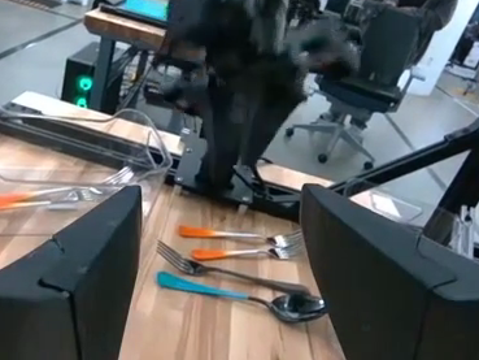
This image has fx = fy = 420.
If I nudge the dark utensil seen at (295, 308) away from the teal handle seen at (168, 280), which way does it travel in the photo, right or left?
Right
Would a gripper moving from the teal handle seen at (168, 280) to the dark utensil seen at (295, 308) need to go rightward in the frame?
Yes
